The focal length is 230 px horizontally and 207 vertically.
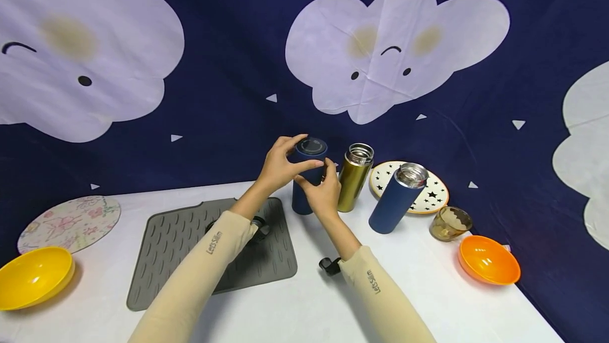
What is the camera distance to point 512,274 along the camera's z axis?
48.1 centimetres

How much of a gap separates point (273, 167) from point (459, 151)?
513 millimetres

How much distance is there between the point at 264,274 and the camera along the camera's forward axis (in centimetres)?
48.4

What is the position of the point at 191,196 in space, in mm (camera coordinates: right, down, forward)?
(-298, 73, 617)

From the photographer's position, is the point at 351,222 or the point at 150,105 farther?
the point at 351,222

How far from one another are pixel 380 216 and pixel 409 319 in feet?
0.785

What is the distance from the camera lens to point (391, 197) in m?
0.500

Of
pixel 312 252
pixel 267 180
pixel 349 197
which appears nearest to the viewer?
pixel 267 180

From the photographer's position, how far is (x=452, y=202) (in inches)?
26.00

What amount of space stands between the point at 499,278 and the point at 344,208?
35.7 cm

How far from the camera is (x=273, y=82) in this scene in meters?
0.456

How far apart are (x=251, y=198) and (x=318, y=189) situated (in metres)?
0.136

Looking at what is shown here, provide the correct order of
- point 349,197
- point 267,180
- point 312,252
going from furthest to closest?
point 349,197 > point 312,252 > point 267,180

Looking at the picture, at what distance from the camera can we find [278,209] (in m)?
0.607

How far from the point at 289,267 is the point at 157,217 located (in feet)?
1.115

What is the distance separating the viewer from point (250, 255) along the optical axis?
0.507 meters

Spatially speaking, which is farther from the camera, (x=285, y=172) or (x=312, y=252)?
(x=312, y=252)

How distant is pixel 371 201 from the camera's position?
25.35 inches

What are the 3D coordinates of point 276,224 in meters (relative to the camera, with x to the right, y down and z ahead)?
(-0.068, 0.144, 0.578)

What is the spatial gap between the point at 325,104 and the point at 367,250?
339mm

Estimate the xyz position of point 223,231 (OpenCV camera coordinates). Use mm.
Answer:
(-119, 97, 345)

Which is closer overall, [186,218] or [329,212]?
[329,212]

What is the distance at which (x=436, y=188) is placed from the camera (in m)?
0.686
